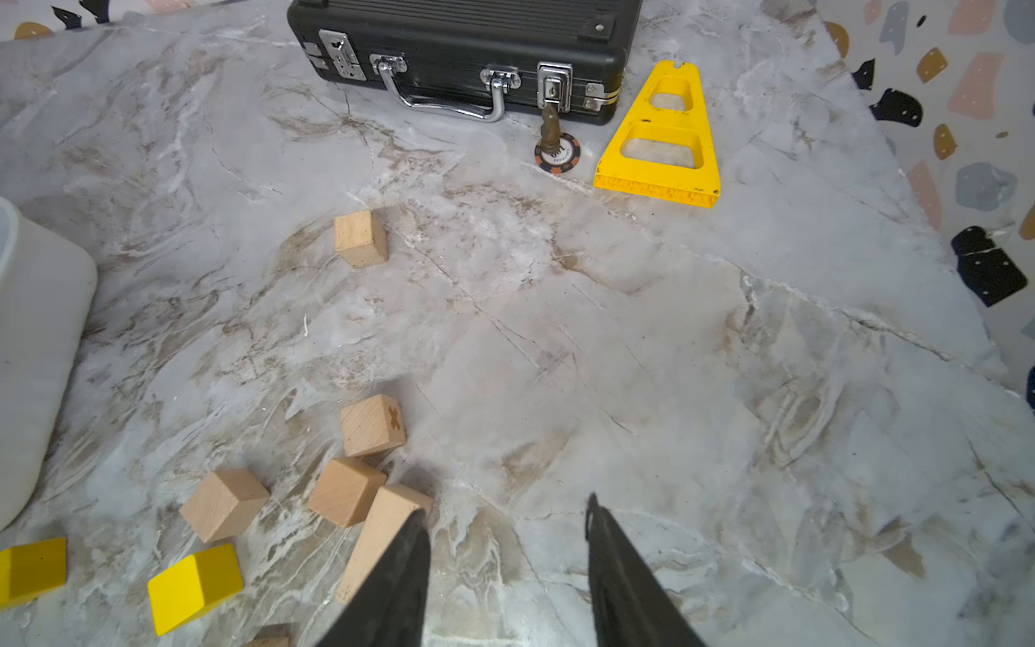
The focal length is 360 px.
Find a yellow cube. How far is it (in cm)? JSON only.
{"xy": [199, 583], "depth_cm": 21.3}
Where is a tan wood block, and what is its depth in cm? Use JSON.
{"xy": [350, 481], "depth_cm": 22.2}
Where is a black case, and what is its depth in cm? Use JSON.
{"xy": [450, 39], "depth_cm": 29.1}
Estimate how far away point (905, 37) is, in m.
0.32
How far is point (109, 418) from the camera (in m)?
0.28
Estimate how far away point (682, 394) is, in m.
0.25
